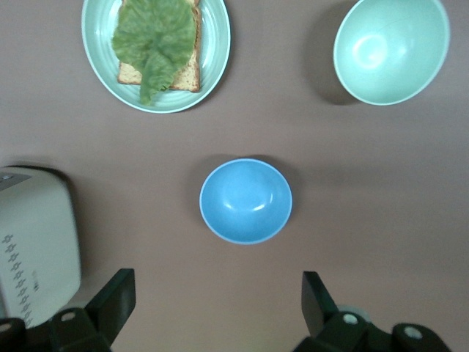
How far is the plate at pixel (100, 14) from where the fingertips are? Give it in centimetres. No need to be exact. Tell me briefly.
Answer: Straight-line range from the fingertips to the plate at pixel (100, 14): 40 centimetres.
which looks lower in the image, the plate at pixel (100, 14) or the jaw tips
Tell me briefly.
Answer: In the image, the jaw tips appear lower than the plate at pixel (100, 14).
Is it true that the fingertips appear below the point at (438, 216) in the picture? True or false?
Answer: True.
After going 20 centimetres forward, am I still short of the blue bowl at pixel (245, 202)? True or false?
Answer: true
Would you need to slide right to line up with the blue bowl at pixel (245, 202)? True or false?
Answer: true
